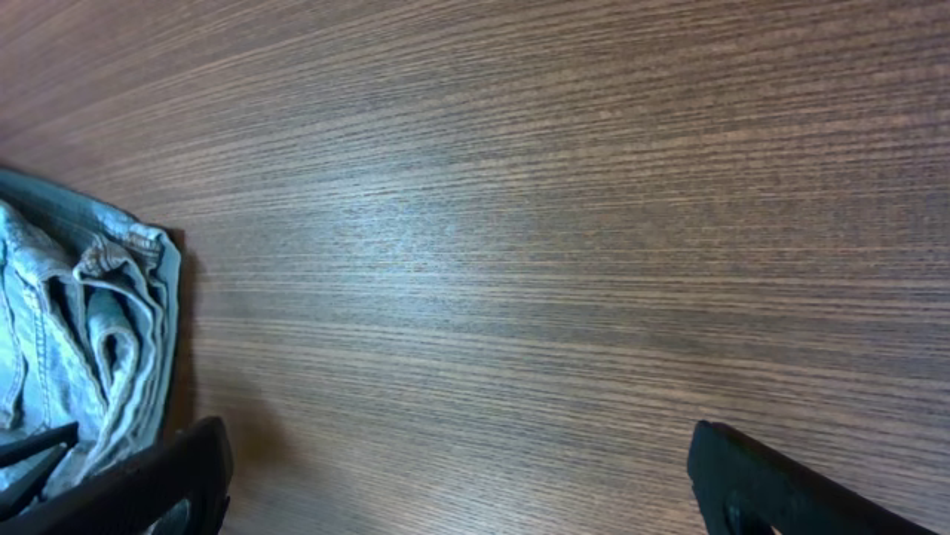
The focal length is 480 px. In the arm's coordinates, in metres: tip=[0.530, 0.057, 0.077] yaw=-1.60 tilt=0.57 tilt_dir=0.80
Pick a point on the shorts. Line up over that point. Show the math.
Shorts: at (74, 342)
Where the gripper would land: (574, 351)
Gap right in the image ≈ -0.284 m
Gap up in the image ≈ -0.019 m
Image right, in the arm's axes = (cos(yaw), sin(yaw)) = (cos(-1.60), sin(-1.60)) = (-0.029, -1.000)
Image up, in the arm's axes = (-sin(yaw), cos(yaw)) = (1.000, -0.029)
Move = gap right * image right + gap up * image up = -0.284 * (-0.029, -1.000) + (-0.019) * (1.000, -0.029) = (-0.011, 0.285) m
Target = tip + move = (0.530, 0.057) + (-0.011, 0.285) = (0.519, 0.342) m
Length of the move = sqrt((-0.011)^2 + 0.285^2) = 0.285 m
Lined up before moving (within 0.02 m)? 0.285 >= 0.02, so no
